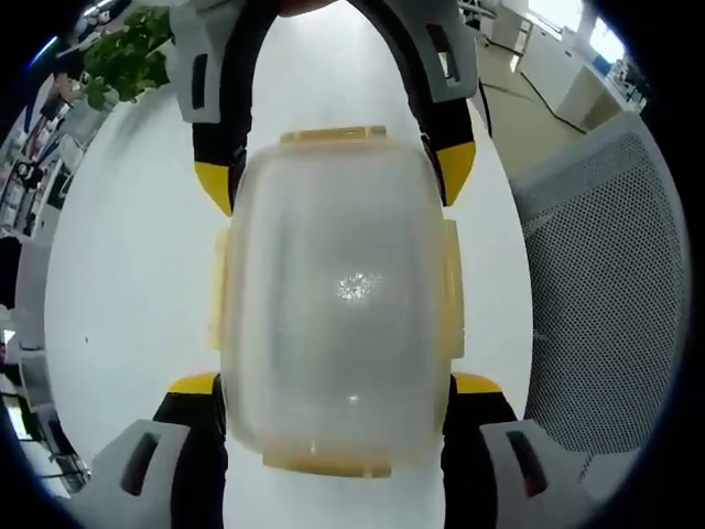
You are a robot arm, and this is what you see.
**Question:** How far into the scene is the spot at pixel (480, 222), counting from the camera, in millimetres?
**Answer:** 174 mm.

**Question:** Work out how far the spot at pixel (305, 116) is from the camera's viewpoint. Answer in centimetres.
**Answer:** 21.6 cm.

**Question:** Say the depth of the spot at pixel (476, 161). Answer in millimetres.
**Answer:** 189 mm.

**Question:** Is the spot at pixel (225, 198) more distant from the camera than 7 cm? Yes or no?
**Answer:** Yes.

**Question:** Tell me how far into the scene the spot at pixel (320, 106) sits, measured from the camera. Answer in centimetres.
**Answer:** 21.8 cm.

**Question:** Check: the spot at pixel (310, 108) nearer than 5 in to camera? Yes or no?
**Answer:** No.

